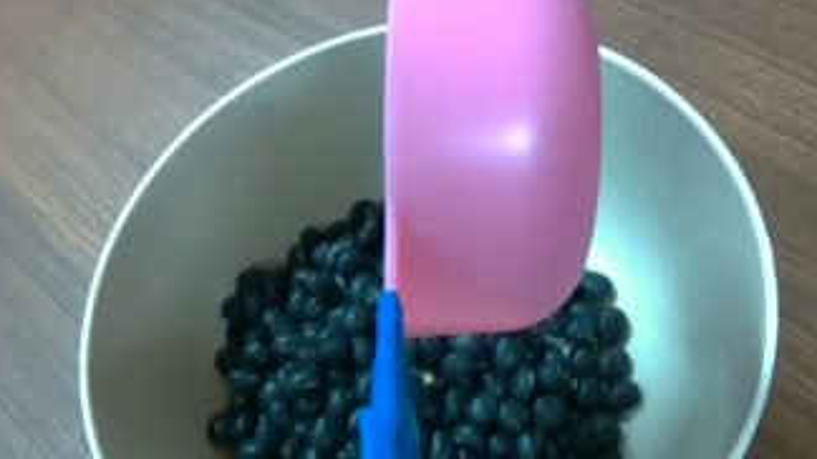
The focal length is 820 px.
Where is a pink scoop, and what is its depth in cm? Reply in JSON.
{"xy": [492, 114], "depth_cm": 12.7}
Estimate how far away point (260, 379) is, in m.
0.241
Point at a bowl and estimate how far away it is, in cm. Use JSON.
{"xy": [268, 170], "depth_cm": 25.2}
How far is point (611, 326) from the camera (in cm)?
23.9
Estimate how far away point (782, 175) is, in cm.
29.9
